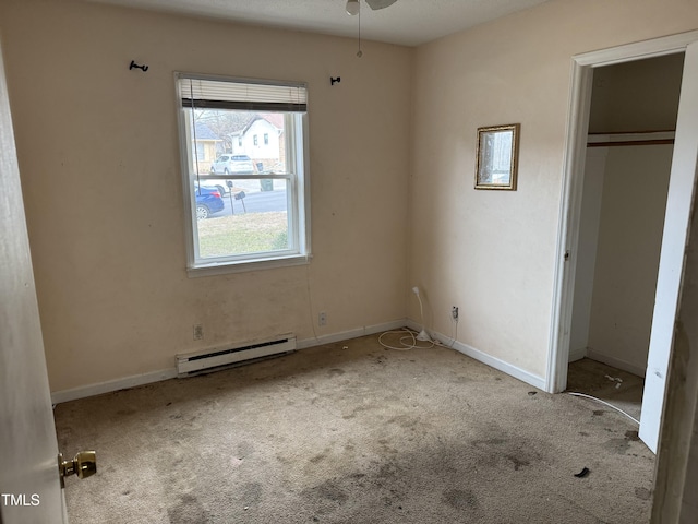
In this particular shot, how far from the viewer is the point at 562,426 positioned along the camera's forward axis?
279 centimetres

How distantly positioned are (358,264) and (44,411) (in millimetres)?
3381

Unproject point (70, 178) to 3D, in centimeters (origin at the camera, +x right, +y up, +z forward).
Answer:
(-173, 52, 293)

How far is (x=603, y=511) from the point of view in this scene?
210 cm

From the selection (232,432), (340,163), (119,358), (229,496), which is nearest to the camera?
(229,496)

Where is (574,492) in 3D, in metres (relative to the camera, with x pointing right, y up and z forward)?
(1.06, -1.09, 2.22)

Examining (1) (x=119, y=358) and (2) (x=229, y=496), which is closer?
(2) (x=229, y=496)

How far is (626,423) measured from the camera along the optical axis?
280cm

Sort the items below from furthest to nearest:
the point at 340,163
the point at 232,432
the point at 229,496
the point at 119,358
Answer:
1. the point at 340,163
2. the point at 119,358
3. the point at 232,432
4. the point at 229,496

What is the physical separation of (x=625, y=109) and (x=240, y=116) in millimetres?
2865

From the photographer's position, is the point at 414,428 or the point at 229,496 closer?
the point at 229,496

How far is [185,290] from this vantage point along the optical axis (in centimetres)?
341

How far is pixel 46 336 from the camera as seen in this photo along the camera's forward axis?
118 inches

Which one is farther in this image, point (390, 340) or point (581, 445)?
point (390, 340)

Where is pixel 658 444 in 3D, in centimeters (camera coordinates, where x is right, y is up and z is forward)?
(32, -19, 49)

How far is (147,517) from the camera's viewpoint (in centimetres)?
208

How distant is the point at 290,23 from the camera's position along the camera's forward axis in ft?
10.8

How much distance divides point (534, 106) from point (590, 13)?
0.58 m

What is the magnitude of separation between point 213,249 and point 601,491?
2.83 meters

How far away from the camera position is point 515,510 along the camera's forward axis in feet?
6.93

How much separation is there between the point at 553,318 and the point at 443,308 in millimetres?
1089

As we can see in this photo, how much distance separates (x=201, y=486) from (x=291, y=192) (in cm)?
223

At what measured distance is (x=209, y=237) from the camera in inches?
138
